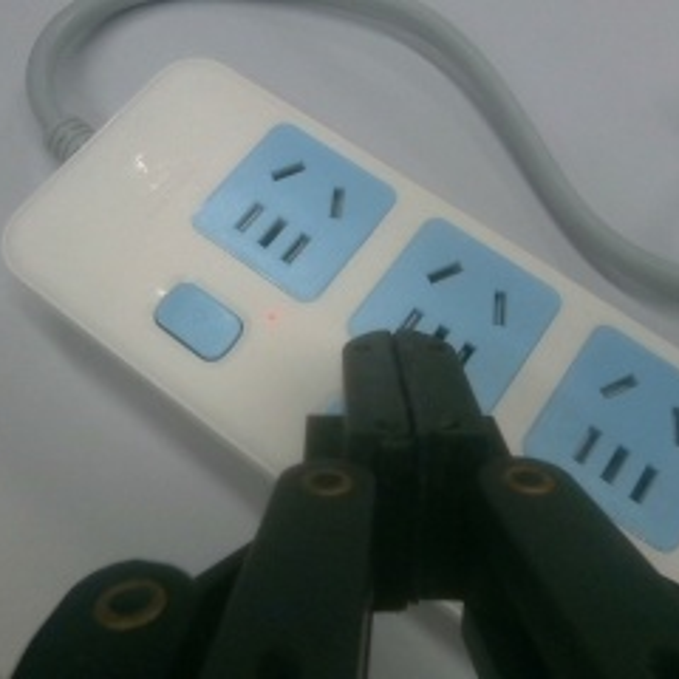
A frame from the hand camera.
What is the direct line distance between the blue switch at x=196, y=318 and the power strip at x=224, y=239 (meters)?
0.019 m
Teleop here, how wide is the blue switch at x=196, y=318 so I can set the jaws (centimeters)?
1.1 cm
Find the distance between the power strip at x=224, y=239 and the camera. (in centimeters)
13.4 cm
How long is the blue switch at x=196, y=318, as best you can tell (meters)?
0.018 m
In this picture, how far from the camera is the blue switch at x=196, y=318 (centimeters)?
12.9 cm
